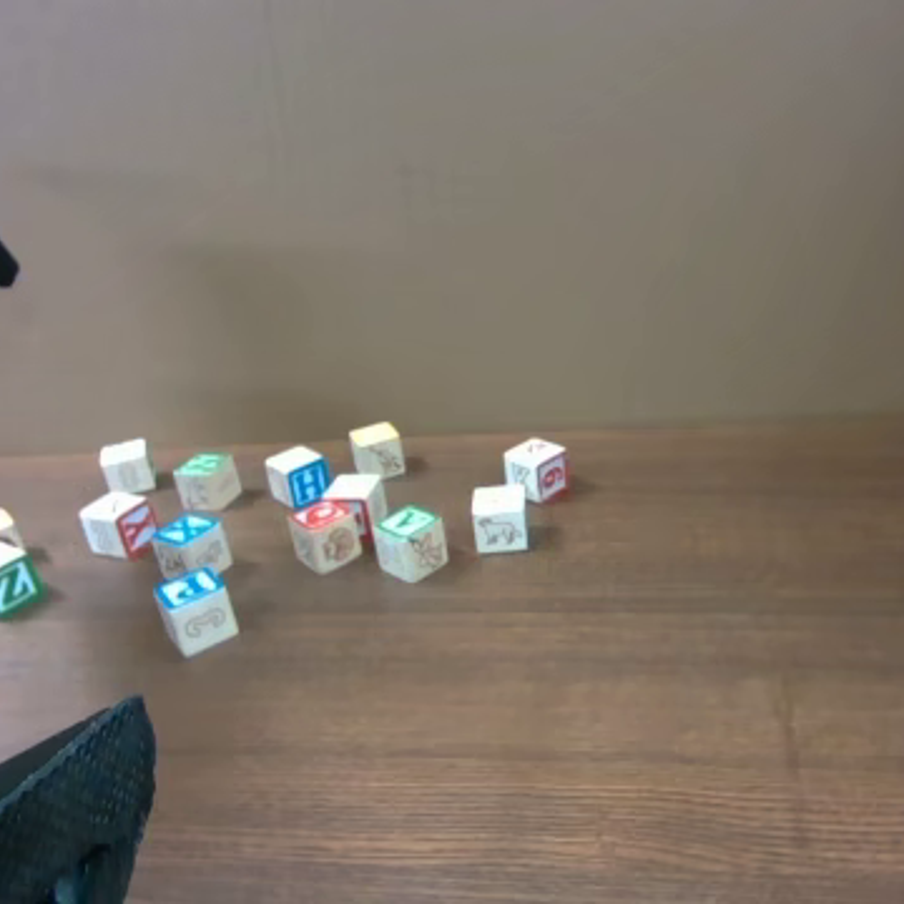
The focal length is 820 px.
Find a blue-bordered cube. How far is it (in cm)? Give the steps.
Location: (189, 541)
Edge pixels: (154, 547), (224, 540)
Apparent span = sqrt((224 - 154)**2 + (547 - 540)**2) = 70 px
Physical span ~ 3.8 cm
Depth = focal length * physical span / apparent span = 820 * 3.8 / 70 = 44.5 cm
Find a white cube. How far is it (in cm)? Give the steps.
Location: (194, 603)
Edge pixels: (184, 575), (208, 646)
Apparent span = sqrt((208 - 184)**2 + (646 - 575)**2) = 75 px
Physical span ~ 3.9 cm
Depth = focal length * physical span / apparent span = 820 * 3.9 / 75 = 42.6 cm
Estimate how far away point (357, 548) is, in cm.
48.7
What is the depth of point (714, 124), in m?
0.529
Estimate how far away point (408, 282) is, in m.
0.594
